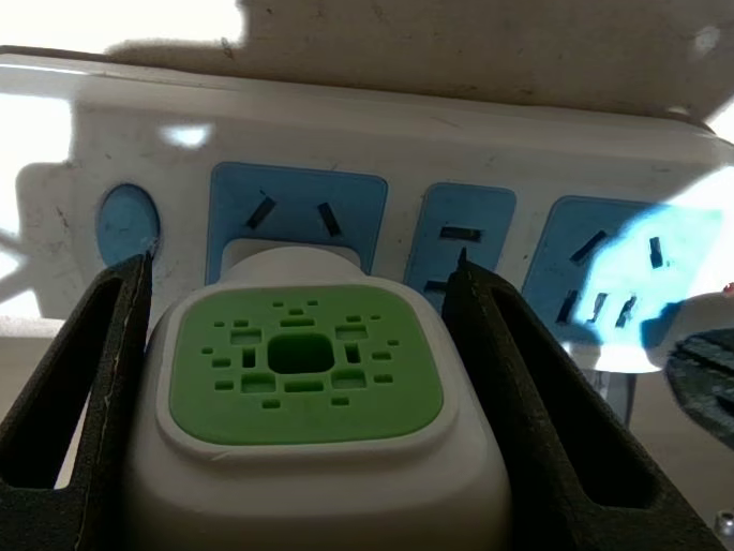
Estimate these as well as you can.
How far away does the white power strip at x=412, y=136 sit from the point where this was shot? 13.6 cm.
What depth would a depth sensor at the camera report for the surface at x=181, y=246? 14.0 cm.
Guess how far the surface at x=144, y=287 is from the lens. 10.7 cm.
